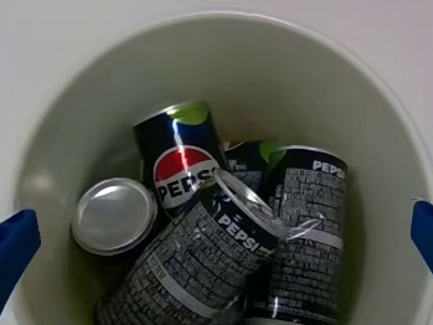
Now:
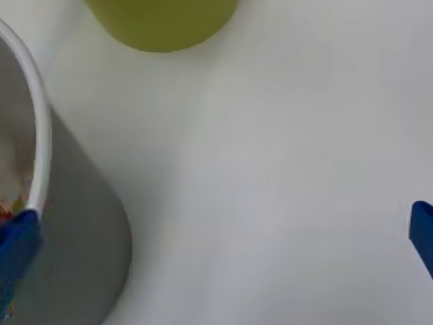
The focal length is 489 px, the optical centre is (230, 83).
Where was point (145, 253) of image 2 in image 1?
out of view
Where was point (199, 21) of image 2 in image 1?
out of view
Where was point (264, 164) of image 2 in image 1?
out of view
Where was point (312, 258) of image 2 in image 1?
out of view
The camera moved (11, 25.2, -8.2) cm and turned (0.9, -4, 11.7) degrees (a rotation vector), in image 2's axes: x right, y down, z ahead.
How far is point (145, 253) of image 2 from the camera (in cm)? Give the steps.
Match in image 1: out of view, so can't triangulate
Depth by eye ≈ 39.4 cm
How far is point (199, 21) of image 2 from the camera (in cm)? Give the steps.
Match in image 1: out of view, so can't triangulate
Depth by eye ≈ 44.2 cm
